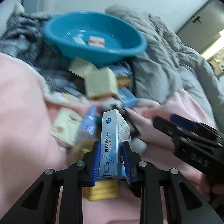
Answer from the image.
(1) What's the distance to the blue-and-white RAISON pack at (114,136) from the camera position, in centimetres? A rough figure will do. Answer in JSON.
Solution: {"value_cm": 12}
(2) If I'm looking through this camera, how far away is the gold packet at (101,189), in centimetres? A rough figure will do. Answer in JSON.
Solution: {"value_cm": 13}
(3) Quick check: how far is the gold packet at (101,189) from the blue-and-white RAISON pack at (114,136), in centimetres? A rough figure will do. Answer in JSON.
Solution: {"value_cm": 9}
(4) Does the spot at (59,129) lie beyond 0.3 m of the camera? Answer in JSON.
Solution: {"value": false}
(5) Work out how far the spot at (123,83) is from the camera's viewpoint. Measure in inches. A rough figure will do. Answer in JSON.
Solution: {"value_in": 11}
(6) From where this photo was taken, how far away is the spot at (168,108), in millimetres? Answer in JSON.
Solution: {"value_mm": 214}
